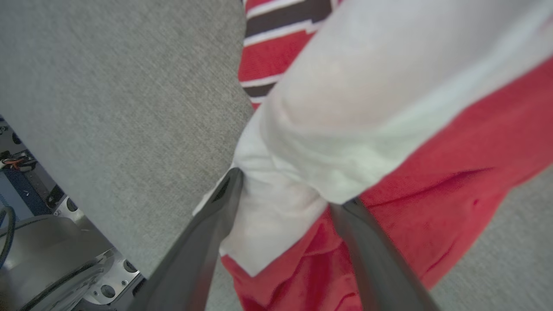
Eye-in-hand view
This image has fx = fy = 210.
Q1. Range to the spot at pixel (x=43, y=37)?
A1. 11.2 cm

